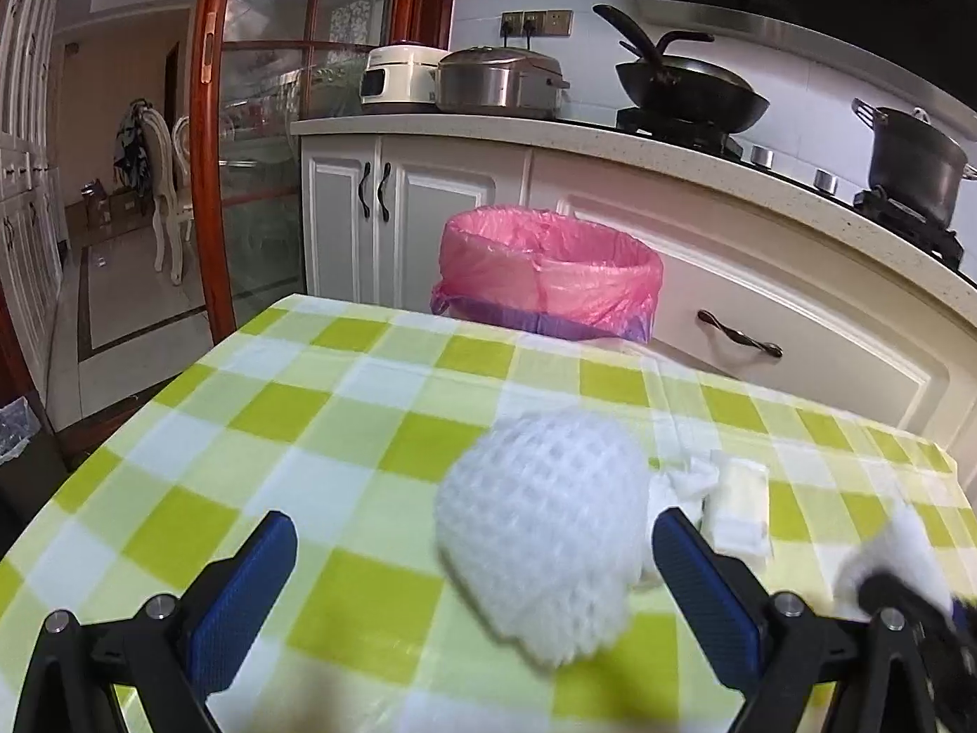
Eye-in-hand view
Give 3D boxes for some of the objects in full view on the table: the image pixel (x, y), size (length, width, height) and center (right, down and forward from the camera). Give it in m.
- crumpled white tissue: [540, 521], [0.073, 0.071, 0.084], [0.016, 0.071, 0.147] m

